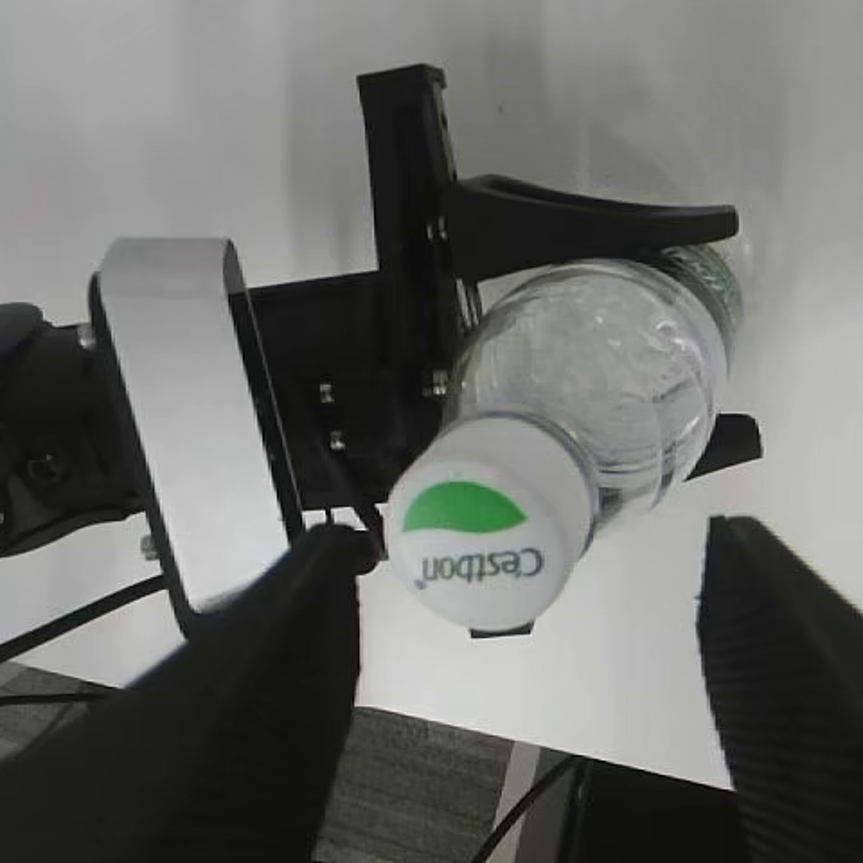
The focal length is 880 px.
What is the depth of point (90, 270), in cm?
39.7
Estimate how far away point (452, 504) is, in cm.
13.9
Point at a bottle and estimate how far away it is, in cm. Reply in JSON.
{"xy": [581, 387], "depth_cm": 18.6}
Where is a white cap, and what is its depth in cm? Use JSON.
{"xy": [489, 516], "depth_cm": 13.7}
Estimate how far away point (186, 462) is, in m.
0.168
